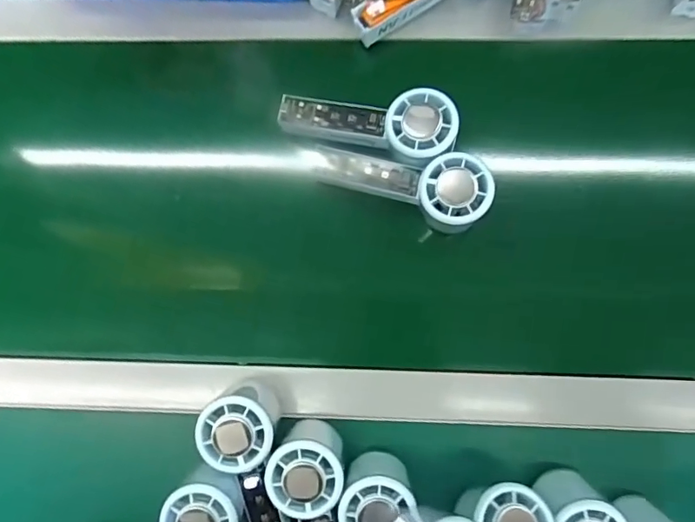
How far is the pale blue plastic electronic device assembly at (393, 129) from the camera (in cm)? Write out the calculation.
Edges: (279, 125), (459, 125)
Physical span: about 15.3 cm
Span in the image = 459 - 279 = 180 px
Focal length: about 490 px
Distance from the camera = focal length * physical span / span in the image = 490 * 15.3 / 180 = 41.6 cm
